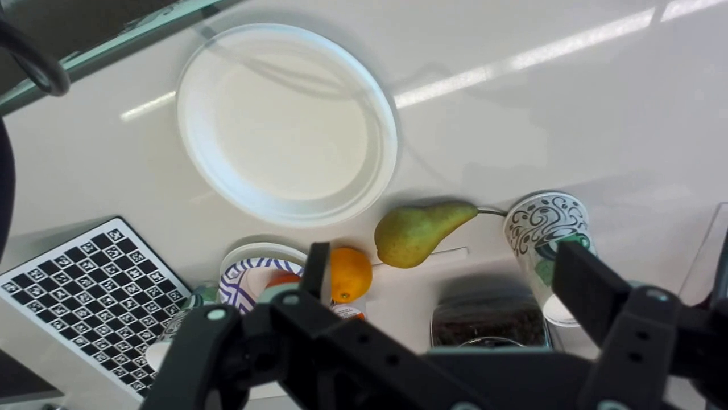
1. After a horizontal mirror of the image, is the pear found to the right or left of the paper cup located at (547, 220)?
right
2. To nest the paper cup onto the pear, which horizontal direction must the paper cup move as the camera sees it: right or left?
left
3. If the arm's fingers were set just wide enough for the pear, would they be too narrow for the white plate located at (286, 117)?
yes
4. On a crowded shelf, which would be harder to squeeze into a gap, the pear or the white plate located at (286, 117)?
the white plate
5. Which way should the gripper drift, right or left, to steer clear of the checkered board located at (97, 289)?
right
